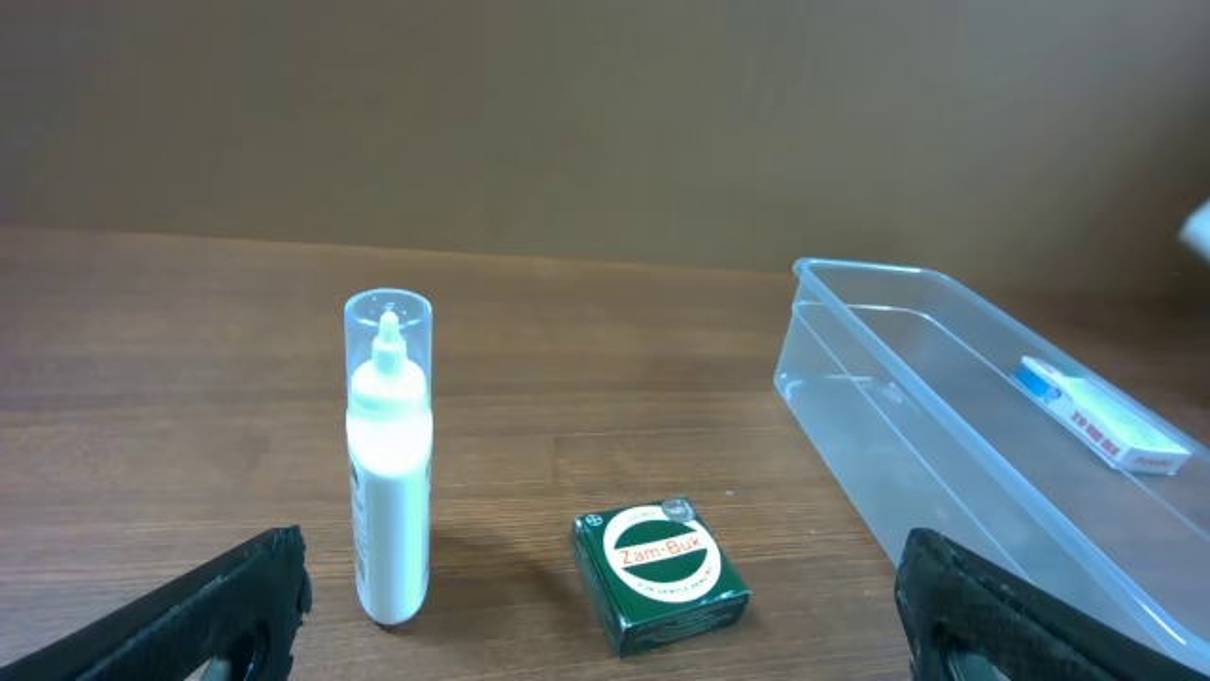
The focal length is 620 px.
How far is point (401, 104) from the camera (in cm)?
52.8
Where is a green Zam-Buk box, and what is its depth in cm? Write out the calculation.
Location: (670, 594)
Opposite edges: (588, 590), (721, 551)
Span in pixels = √((721 − 588)² + (590 − 551)²) = 139 px
Physical span ≈ 6.4 cm
Distance = focal length × physical span ÷ span in pixels = 620 × 6.4 ÷ 139 = 28.5 cm
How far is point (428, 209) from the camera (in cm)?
57.9
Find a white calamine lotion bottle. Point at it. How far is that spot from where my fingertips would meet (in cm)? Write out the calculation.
Where the fingertips would meet: at (600, 559), depth ≈ 9.5 cm
White calamine lotion bottle: at (388, 313), depth ≈ 20.6 cm
Forward = object depth − fingertip depth = 20.6 − 9.5 = 11.1 cm
Right of the fingertips ≈ -7.2 cm
Down from the fingertips ≈ -4.3 cm
Distance = √(forward² + right² + down²) = √(11.1² + (-7.2)² + (-4.3)²) = 13.9 cm
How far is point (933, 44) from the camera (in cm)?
58.4
